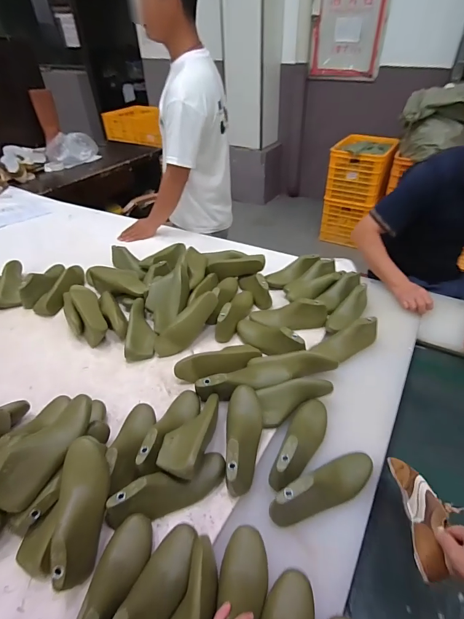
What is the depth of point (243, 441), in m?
0.674
